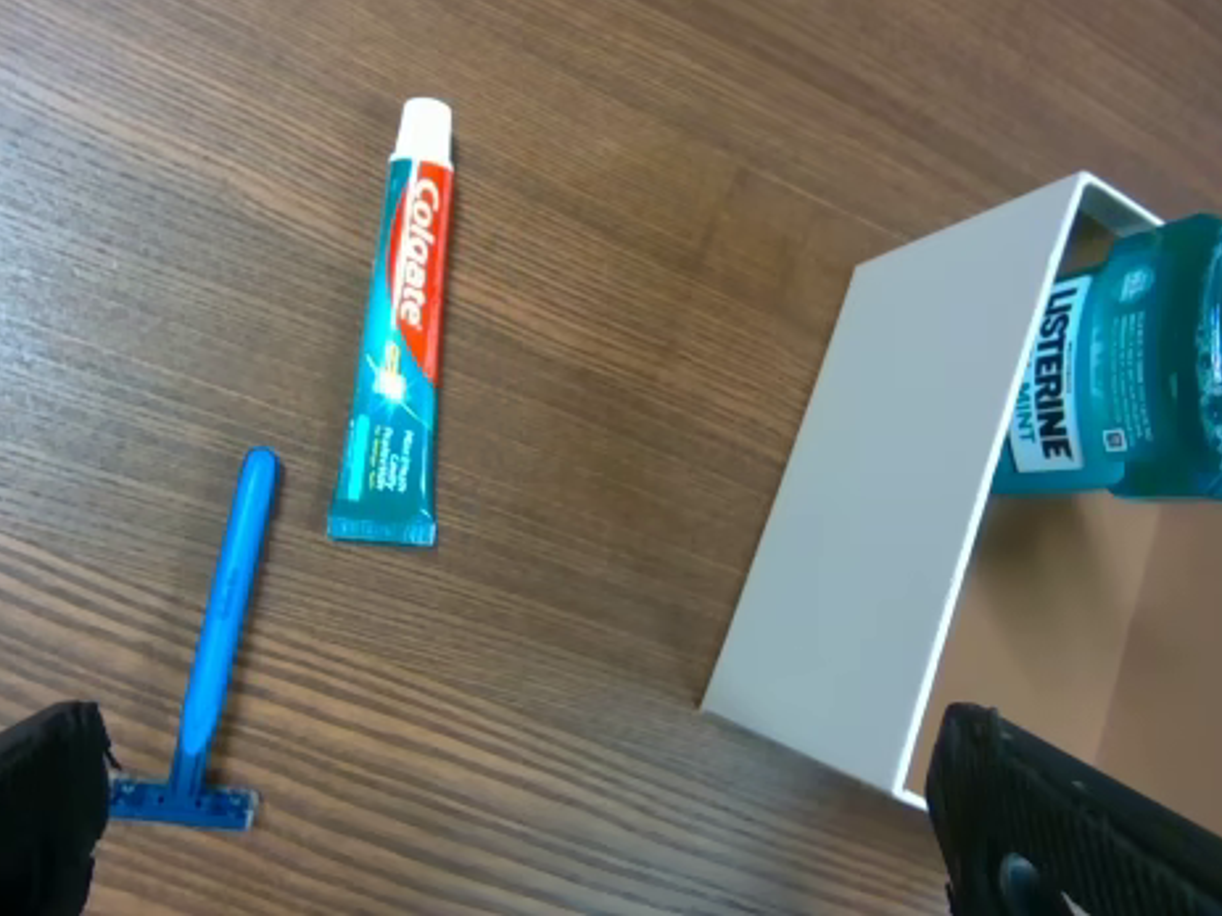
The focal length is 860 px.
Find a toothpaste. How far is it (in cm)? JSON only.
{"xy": [384, 489], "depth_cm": 27.0}
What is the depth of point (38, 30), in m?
0.264
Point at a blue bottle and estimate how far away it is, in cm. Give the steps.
Pixel: (1199, 344)
Edge pixels: (1177, 496), (1188, 219)
Span in pixels = √((1188 - 1177)² + (496 - 219)²) = 277 px
True span ≈ 7.2 cm
Depth = focal length × true span / span in pixels = 860 × 7.2 / 277 = 22.4 cm
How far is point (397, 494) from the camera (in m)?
0.271
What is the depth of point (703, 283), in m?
0.322
